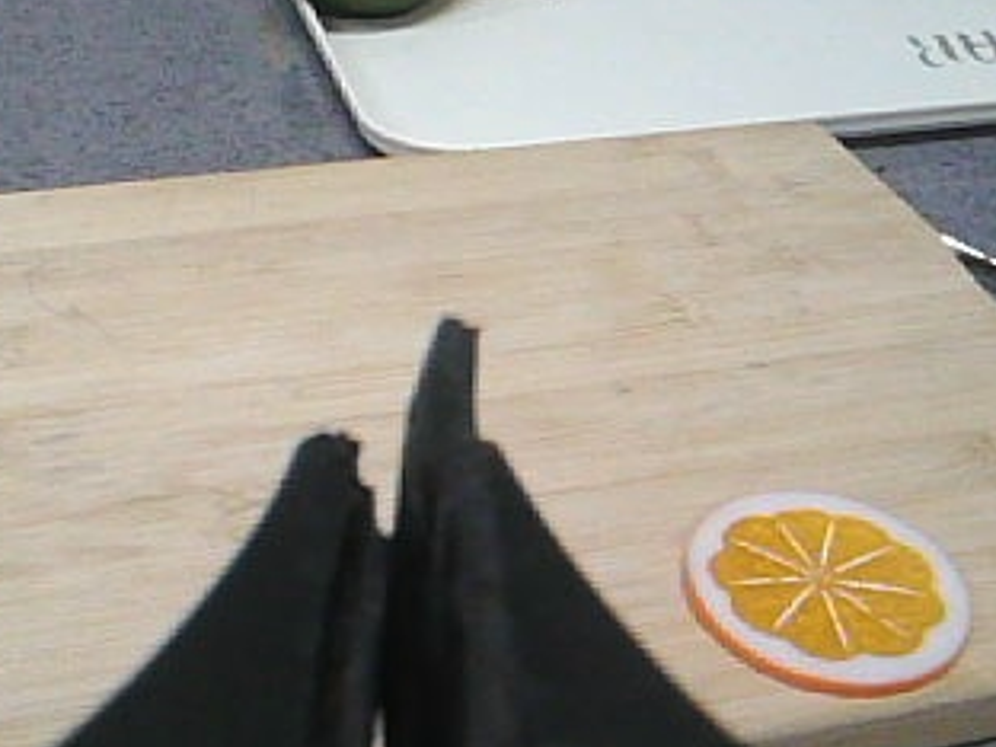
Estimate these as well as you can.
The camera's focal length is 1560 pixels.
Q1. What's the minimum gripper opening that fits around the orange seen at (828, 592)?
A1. 5.8 centimeters

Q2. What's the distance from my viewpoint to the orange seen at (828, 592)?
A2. 32.7 centimeters

